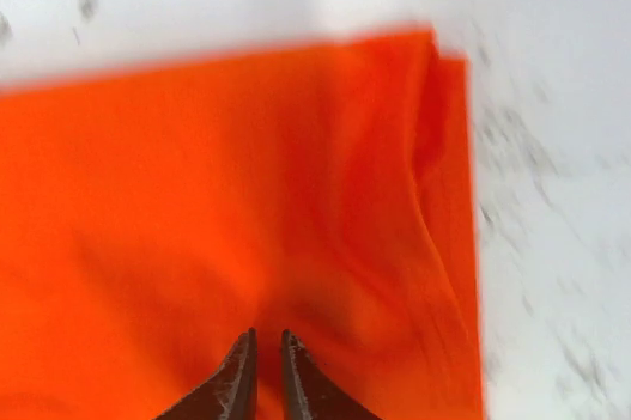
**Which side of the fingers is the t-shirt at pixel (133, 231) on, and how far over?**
left: 43 mm

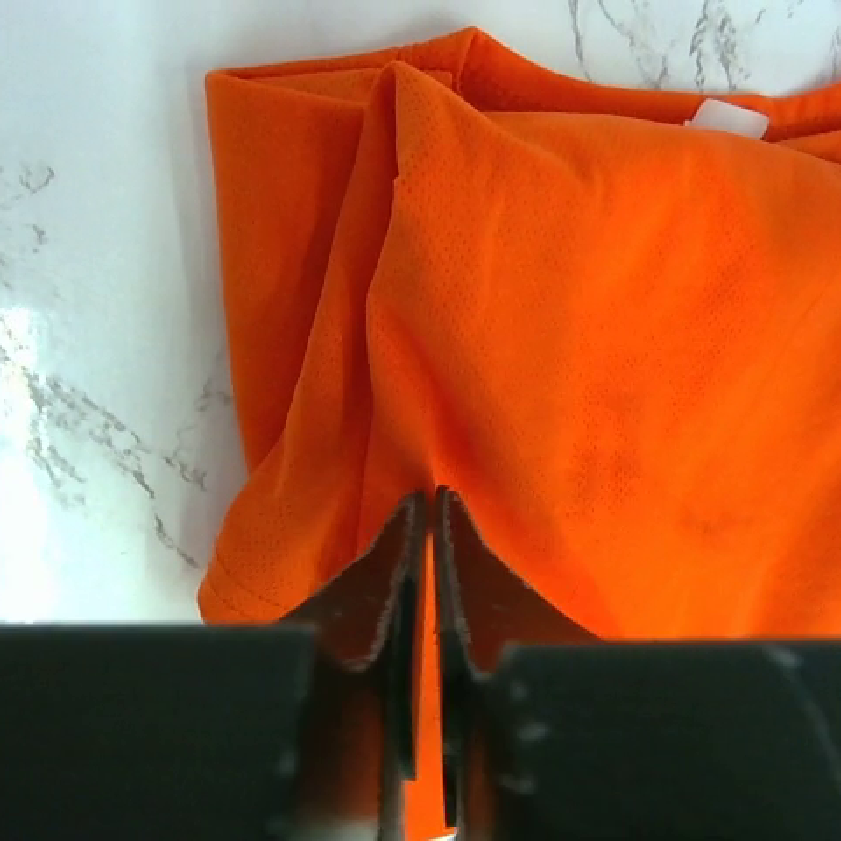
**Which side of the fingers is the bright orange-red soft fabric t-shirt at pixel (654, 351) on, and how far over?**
right: 52 mm

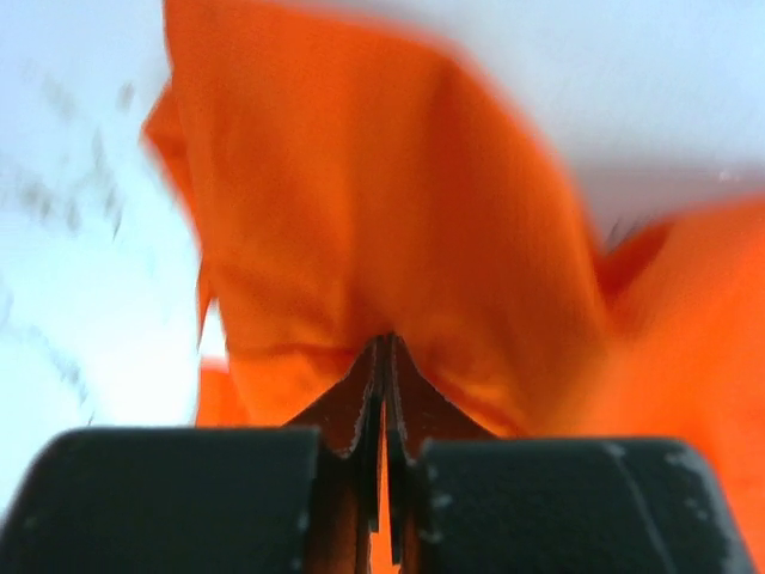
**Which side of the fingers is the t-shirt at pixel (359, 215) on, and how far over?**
left: 7 mm

